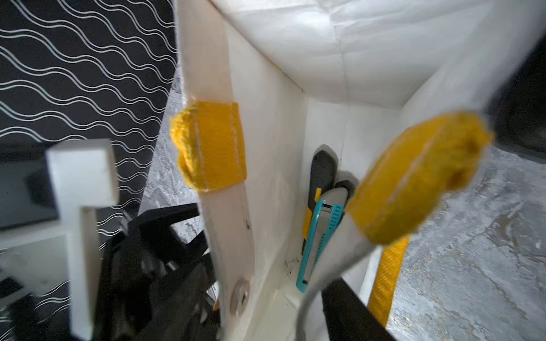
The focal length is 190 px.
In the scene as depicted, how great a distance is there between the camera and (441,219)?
226mm

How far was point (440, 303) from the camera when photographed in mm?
222

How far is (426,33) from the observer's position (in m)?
0.089

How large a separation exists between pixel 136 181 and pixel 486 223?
712 millimetres

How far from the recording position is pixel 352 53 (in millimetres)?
124

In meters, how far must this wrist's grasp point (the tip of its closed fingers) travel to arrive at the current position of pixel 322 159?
0.208

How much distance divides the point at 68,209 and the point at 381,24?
16.8cm

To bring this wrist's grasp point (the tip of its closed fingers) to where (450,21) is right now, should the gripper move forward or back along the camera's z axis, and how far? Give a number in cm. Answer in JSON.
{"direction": "back", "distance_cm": 1.8}

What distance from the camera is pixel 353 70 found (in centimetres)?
15.2

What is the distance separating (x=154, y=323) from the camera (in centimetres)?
6.2

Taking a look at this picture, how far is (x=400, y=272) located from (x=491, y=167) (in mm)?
150

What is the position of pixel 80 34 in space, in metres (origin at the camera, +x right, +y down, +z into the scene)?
(-0.388, -0.260, 0.399)

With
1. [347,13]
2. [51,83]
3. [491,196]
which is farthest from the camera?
[51,83]

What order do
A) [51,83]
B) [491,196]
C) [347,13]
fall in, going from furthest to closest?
[51,83], [491,196], [347,13]

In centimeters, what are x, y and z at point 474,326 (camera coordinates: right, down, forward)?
(22.8, 16.2, 20.8)

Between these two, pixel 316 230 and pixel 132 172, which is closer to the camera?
pixel 316 230

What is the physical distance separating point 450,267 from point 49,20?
2.418ft

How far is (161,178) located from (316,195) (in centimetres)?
40.8

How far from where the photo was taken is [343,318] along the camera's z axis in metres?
0.068

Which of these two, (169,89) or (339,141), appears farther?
(169,89)

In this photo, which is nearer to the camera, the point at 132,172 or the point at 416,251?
the point at 416,251

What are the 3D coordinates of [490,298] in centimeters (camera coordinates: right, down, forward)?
(24.0, 13.0, 20.3)

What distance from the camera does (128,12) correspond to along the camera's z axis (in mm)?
458

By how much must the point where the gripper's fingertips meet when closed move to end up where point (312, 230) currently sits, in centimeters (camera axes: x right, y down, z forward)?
(6.8, 3.4, 18.2)

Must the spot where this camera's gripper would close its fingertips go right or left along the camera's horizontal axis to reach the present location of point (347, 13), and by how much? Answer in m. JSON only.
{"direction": "right", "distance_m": 0.038}

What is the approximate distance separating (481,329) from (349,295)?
0.268m

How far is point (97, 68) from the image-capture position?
43.5cm
